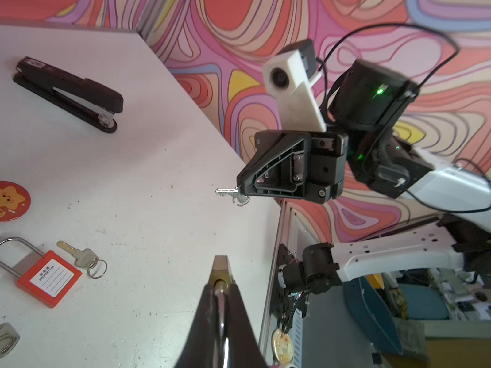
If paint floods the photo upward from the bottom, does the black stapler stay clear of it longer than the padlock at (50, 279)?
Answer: yes
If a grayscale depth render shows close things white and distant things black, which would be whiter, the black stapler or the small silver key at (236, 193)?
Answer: the small silver key
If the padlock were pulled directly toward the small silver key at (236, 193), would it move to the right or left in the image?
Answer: right
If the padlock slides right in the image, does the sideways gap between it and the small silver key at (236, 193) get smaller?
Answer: yes
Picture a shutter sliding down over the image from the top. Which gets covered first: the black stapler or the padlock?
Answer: the black stapler
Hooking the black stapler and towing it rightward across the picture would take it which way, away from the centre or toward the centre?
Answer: toward the centre
